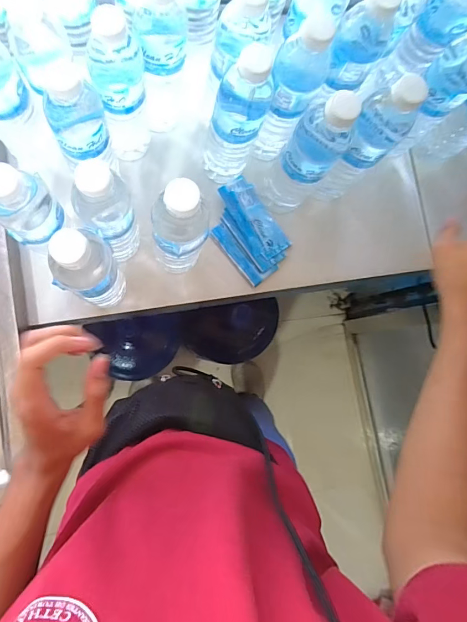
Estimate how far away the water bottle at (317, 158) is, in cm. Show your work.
Opposite edges: (349, 90), (275, 212)
Actual size ≈ 16.9 cm
Size in the image = √((349 − 275)² + (212 − 90)²) = 143 px
Focal length ≈ 390 px
Distance = focal length × actual size ÷ size in the image = 390 × 16.9 ÷ 143 = 46.1 cm
